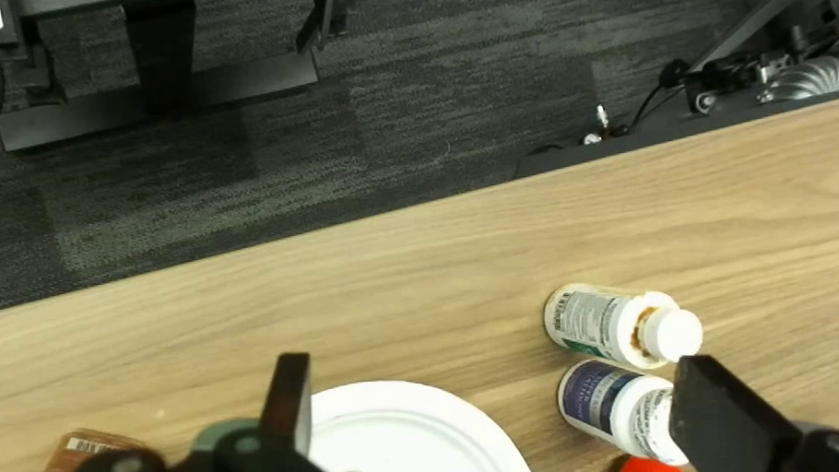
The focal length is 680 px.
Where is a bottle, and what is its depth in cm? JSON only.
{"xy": [615, 324], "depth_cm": 36.3}
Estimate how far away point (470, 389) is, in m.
0.415
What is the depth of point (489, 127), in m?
1.559
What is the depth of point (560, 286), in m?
0.426
